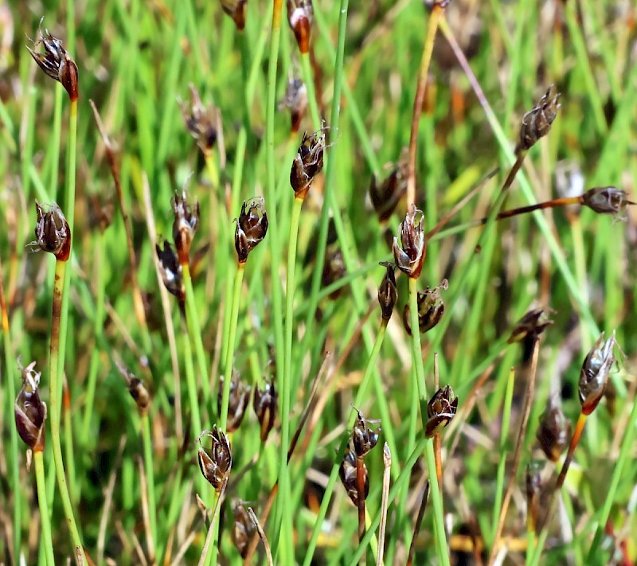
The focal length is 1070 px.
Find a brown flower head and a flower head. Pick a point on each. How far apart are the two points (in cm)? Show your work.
Brown flower head: at (30, 410), depth: about 13.0 cm
Flower head: at (411, 243), depth: about 12.4 cm
Offset in the image plane: about 5.0 cm
Depth offset = 13.0 - 12.4 = 0.6 cm
Total distance = sqrt(offset in the image plane^2 + depth offset^2) = sqrt(5.0^2 + 0.6^2) = 5.0 cm
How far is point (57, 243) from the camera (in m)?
0.126
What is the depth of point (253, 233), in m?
0.127
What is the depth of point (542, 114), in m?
0.142
